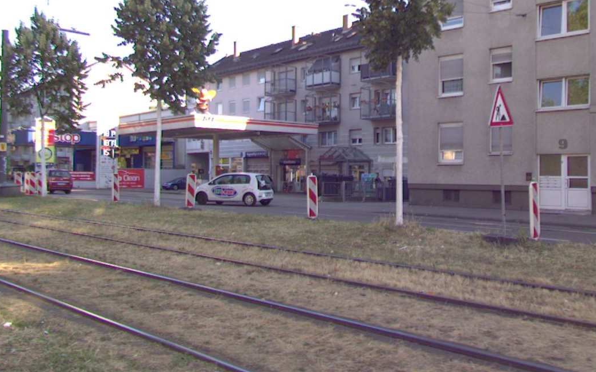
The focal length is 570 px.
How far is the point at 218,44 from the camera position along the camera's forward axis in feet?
66.1

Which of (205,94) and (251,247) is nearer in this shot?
(251,247)

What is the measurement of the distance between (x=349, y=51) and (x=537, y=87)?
27.9 m

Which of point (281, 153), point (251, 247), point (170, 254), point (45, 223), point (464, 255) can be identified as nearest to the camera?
point (464, 255)

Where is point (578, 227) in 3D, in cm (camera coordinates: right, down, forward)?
(832, 121, 1628)

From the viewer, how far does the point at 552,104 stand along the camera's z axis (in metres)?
21.2

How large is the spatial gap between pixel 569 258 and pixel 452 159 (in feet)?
45.9

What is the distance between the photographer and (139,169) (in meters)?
74.0

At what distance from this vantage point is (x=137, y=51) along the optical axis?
693 inches

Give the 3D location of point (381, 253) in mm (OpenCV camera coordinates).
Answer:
(1565, 1214, 10576)

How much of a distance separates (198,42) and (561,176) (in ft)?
43.6

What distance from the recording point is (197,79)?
20432mm

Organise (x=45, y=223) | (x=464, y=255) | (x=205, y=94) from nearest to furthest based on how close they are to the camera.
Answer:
(x=464, y=255), (x=45, y=223), (x=205, y=94)

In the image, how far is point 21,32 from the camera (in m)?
25.7

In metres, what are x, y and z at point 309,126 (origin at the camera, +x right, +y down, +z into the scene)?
(1.02, -4.93, 49.25)

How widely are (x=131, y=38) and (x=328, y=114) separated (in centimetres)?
2970

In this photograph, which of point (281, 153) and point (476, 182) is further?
point (281, 153)

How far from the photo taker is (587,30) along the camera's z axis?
18.6 meters

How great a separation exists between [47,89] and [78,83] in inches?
63.2

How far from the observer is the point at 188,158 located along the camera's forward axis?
67.5 m

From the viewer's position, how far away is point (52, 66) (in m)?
25.2

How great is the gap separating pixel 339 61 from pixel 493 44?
2745 centimetres

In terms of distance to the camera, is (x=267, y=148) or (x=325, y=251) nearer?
(x=325, y=251)
